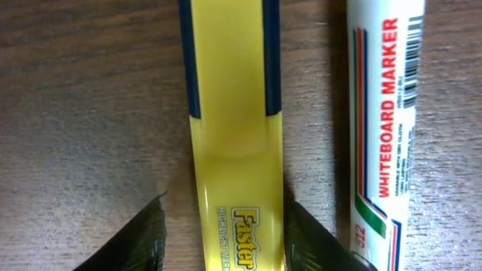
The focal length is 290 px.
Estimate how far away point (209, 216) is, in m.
0.084
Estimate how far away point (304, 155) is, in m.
0.091
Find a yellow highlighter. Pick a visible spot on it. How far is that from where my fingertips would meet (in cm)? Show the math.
Where the fingertips would meet: at (224, 215), depth ~ 9.5 cm
Yellow highlighter: at (228, 0), depth ~ 6.3 cm
Forward = object depth - fingertip depth = 6.3 - 9.5 = -3.2 cm
Right of the fingertips ~ 0.1 cm
Down from the fingertips ~ -5.8 cm
Distance = sqrt(forward**2 + right**2 + down**2) = sqrt((-3.2)**2 + 0.1**2 + (-5.8)**2) = 6.6 cm
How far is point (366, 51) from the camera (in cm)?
6.8
